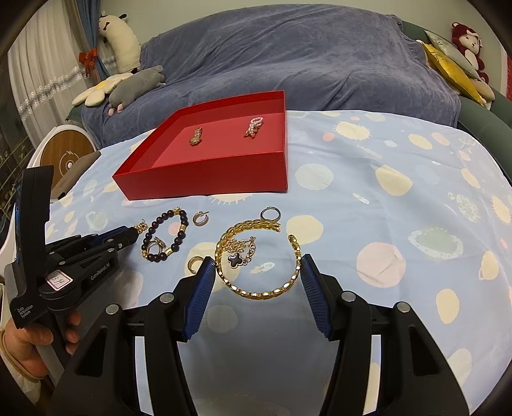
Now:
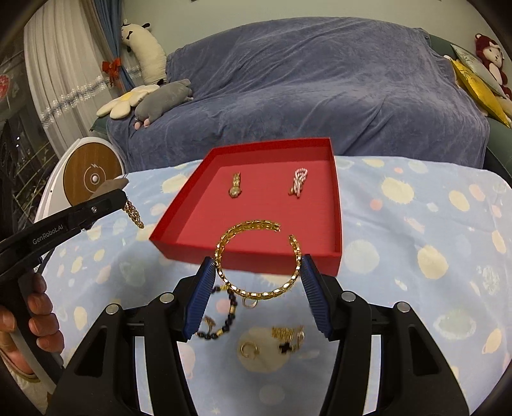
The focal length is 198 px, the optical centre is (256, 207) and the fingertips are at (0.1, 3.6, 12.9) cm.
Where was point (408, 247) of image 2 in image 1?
[364, 169]
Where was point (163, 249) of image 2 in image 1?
[126, 191]
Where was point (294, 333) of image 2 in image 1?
[245, 244]
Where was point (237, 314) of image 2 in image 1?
[188, 233]
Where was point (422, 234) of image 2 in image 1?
[379, 159]
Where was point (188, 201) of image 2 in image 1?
[152, 151]
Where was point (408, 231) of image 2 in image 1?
[362, 155]
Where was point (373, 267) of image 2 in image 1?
[327, 184]
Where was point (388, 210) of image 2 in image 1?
[341, 141]
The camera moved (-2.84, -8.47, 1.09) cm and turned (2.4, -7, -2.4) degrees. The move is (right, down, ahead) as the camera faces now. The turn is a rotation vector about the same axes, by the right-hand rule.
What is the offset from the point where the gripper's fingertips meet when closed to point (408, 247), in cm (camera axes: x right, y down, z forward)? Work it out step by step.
Same point in image 1: (364, 169)
Lens distortion: too large to triangulate
Depth by eye ~ 19.0 cm
Right of the camera ~ 19.1 cm
Down from the camera ~ 5.0 cm
Offset = (right, down, depth) - fingertips = (19.1, 5.0, 19.0) - (0.1, 3.6, 12.9) = (19.0, 1.4, 6.1) cm
Is that point where the fingertips would close? no
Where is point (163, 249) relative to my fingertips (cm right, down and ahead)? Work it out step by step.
Same point in image 1: (126, 191)
Lens distortion: too large to triangulate
Depth by eye ~ 24.8 cm
Right of the camera ~ -12.8 cm
Down from the camera ~ 5.8 cm
Offset = (right, down, depth) - fingertips = (-12.8, 5.8, 24.8) - (0.1, 3.6, 12.9) = (-12.9, 2.2, 11.9) cm
Is that point where the fingertips would close? no
